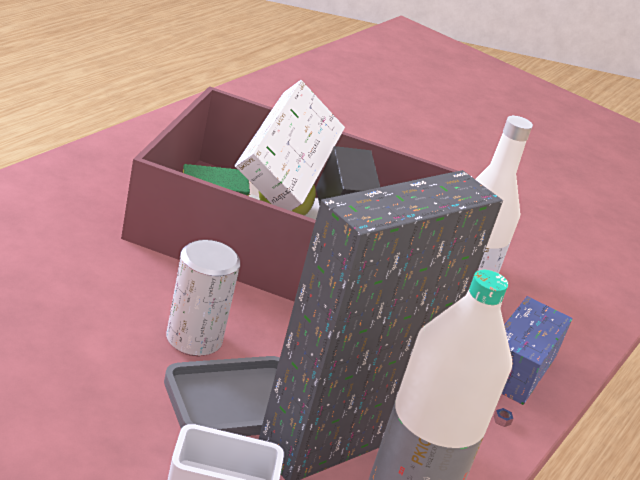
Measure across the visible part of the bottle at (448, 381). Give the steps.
True span ≈ 8.5 cm
Edge pixels: (407, 367), (498, 398)
Apparent span = √((498 − 407)² + (398 − 367)²) = 96 px
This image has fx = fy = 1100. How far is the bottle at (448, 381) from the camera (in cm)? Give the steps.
Distance = focal length × true span ÷ apparent span = 1100 × 8.5 ÷ 96 = 97.4 cm
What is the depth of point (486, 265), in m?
1.33
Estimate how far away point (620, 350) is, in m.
1.47
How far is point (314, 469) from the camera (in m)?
1.14
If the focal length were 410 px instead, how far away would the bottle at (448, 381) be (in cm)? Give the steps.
Distance = focal length × true span ÷ apparent span = 410 × 8.5 ÷ 96 = 36.3 cm
